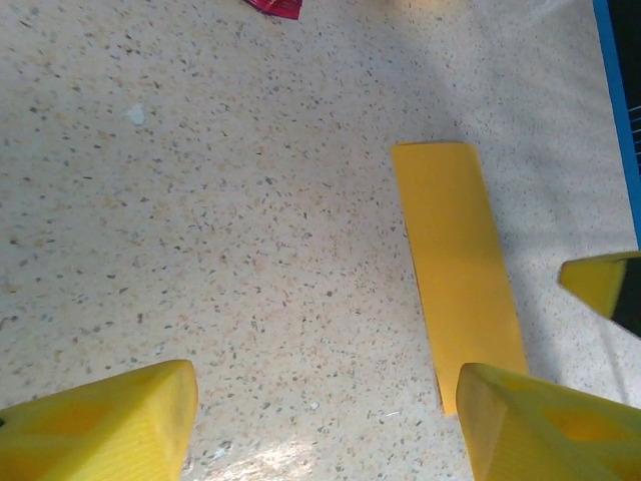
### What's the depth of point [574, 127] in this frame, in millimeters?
Roughly 480 millimeters

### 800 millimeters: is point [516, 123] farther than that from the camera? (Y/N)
N

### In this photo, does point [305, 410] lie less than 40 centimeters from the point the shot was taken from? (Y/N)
Y

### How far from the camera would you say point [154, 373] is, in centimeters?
Roughly 8.2 centimeters

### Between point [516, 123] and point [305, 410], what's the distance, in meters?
Roughly 0.348 meters

